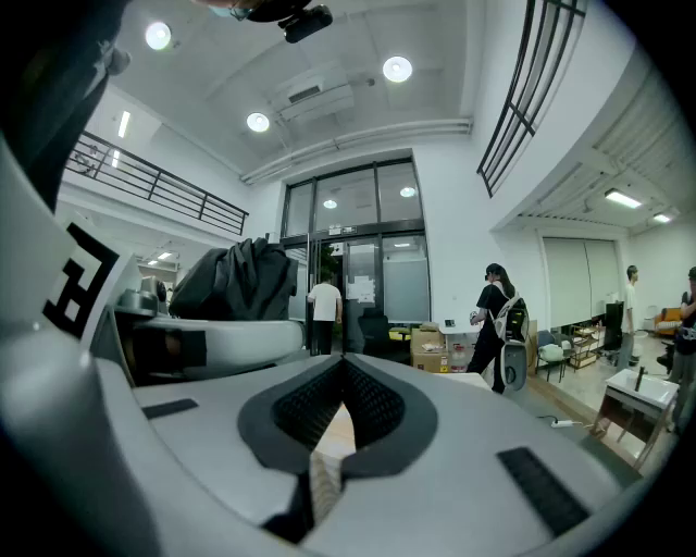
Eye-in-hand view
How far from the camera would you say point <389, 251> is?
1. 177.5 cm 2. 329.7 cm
2
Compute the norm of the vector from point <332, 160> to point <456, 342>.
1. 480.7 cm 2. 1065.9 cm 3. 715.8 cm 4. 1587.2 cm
1
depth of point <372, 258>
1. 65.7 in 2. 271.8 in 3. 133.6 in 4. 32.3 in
3
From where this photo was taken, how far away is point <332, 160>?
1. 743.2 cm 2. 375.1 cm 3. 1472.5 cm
2
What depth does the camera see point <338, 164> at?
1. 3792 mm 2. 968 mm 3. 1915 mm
1
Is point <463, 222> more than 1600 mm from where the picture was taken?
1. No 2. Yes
2
